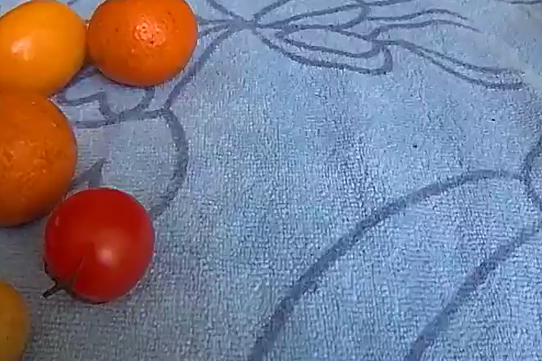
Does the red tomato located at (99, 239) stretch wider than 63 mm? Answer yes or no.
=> No.
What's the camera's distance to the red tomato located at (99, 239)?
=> 4.5 in.
